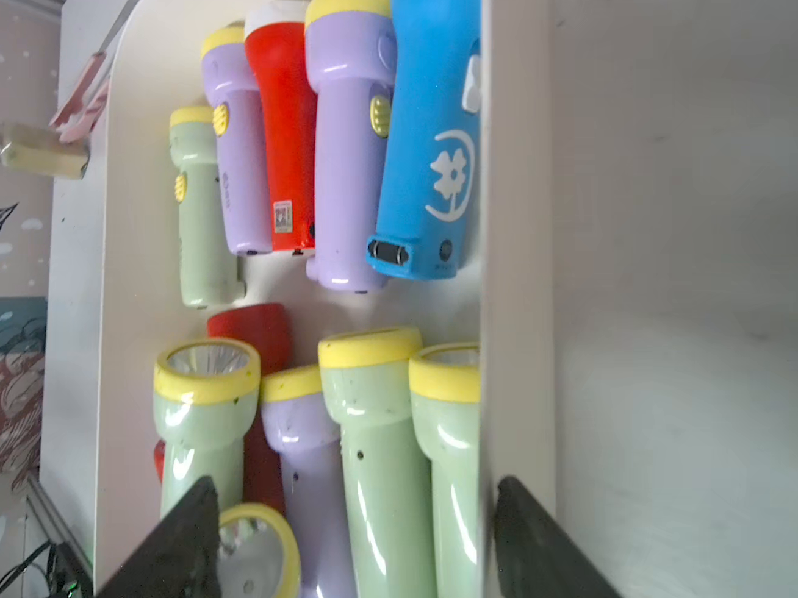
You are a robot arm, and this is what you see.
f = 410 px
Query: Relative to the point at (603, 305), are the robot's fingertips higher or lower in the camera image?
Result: Lower.
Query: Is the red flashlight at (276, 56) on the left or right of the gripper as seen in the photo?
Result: Left!
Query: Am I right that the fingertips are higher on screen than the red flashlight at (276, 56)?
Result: No.
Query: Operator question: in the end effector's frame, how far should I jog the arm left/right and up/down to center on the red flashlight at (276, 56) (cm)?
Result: Left: 4.0 centimeters, then up: 8.3 centimeters.
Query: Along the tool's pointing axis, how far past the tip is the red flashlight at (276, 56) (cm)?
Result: About 15.3 centimeters.
